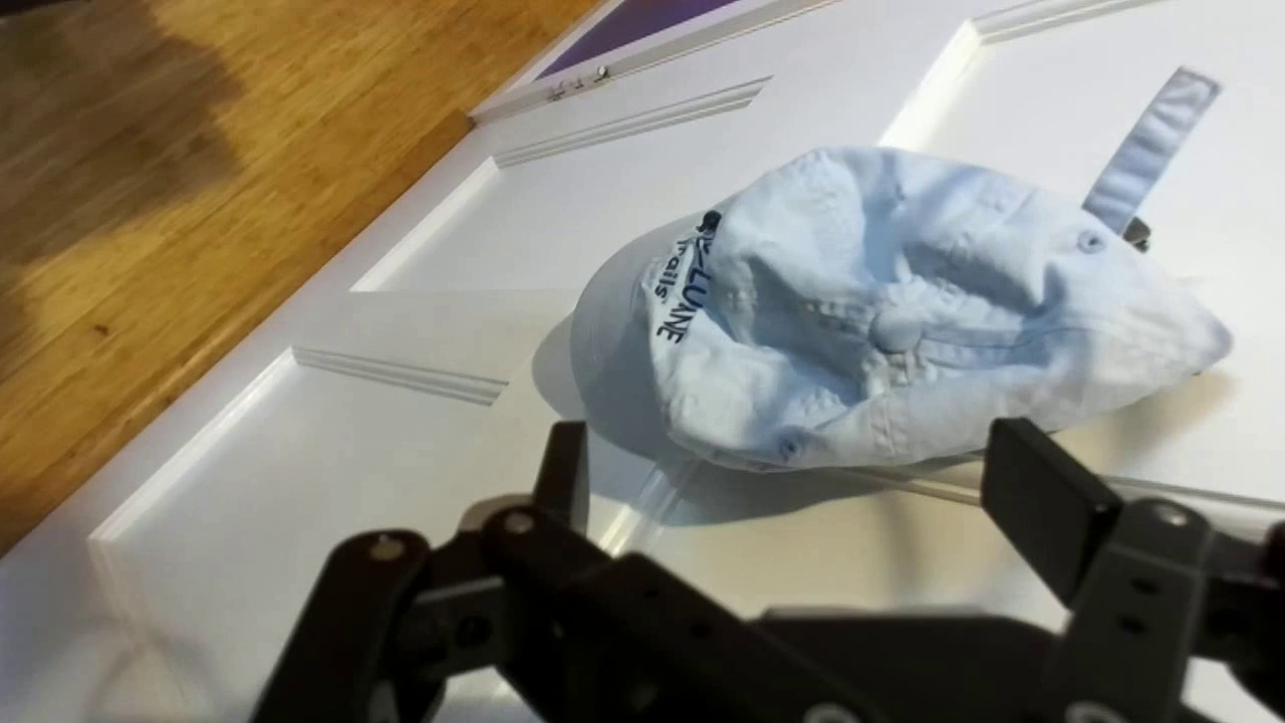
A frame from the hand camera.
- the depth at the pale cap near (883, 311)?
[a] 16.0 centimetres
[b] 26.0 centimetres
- [b]
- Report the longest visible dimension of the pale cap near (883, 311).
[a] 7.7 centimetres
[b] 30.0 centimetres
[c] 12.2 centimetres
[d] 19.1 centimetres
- [d]
